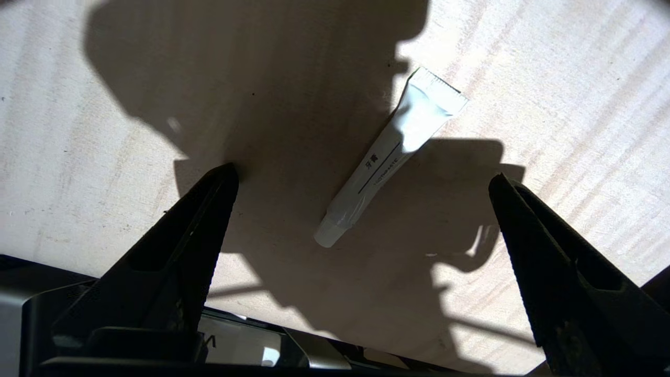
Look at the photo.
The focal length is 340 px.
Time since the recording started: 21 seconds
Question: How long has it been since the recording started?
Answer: It has been 21 seconds since the recording started.

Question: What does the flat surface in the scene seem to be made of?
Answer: Light-coloured wood

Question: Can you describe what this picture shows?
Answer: A small white tube lies on a pale wooden surface between two black gripper fingers, with dark shadows cast around it.

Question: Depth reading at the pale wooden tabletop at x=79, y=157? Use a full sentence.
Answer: From the lens, the pale wooden tabletop at x=79, y=157 is about 11.8cm away.

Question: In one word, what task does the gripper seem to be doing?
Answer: Grasping

